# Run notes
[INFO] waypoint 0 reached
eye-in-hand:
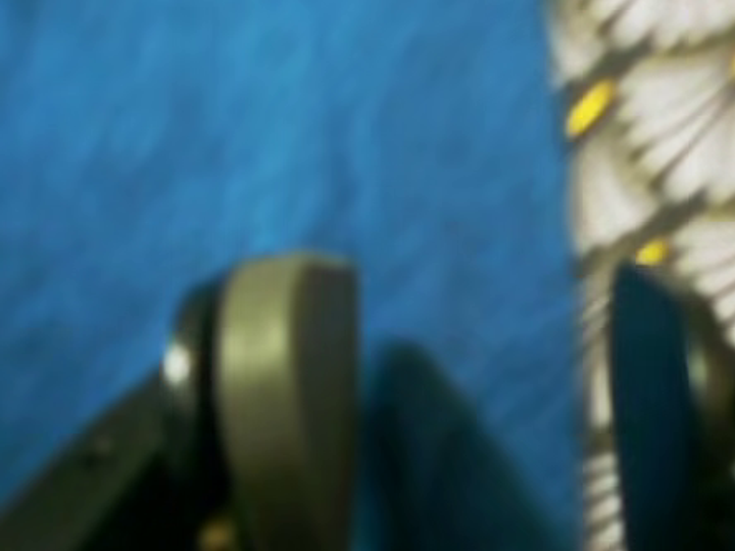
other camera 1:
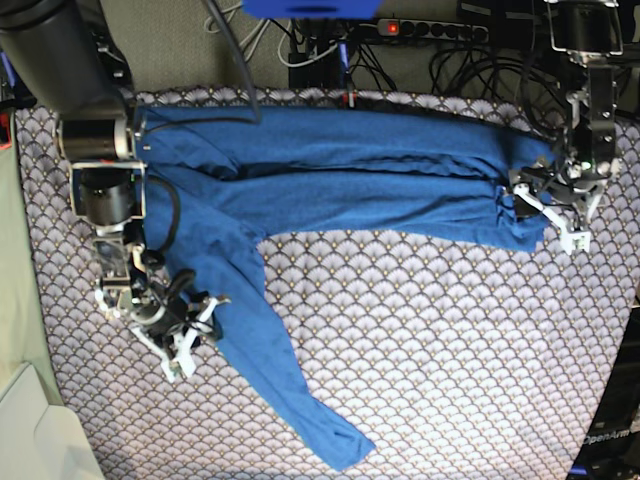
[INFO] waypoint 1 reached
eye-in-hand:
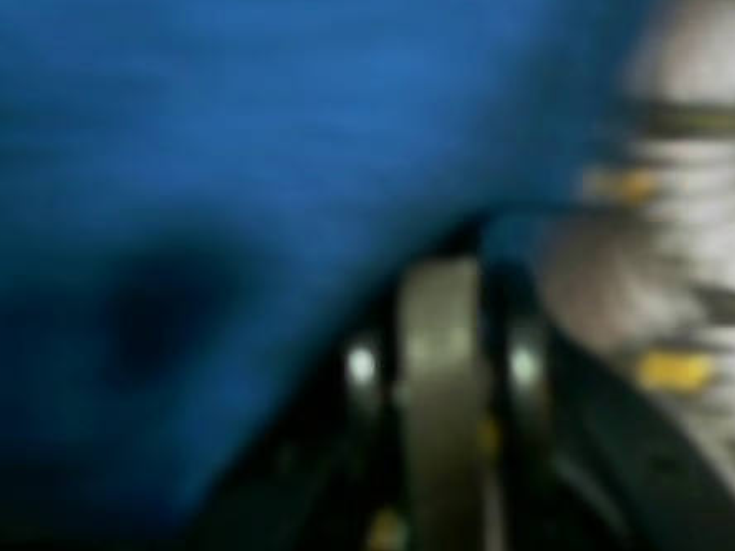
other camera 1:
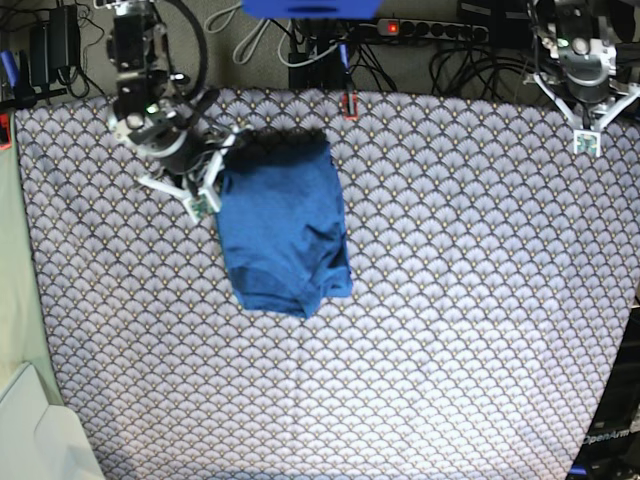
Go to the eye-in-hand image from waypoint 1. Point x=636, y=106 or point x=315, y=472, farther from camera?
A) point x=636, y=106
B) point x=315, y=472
A)
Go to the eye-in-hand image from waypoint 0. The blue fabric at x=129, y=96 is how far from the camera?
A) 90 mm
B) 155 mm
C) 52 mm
B)
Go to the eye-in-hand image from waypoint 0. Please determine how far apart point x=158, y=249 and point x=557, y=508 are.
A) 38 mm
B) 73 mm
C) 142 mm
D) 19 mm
B)
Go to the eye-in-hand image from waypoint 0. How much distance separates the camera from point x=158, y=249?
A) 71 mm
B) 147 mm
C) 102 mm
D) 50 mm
B)
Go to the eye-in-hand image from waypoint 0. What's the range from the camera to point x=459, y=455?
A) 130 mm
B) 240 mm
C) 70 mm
A)
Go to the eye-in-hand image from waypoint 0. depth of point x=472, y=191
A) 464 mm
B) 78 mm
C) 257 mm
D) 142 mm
D)
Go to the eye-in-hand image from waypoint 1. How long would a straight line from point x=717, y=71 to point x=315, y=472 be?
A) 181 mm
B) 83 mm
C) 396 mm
B)
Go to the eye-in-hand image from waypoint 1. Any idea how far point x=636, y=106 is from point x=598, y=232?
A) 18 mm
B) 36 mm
A)
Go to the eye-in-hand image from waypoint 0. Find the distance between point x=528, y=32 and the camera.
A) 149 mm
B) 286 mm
A)
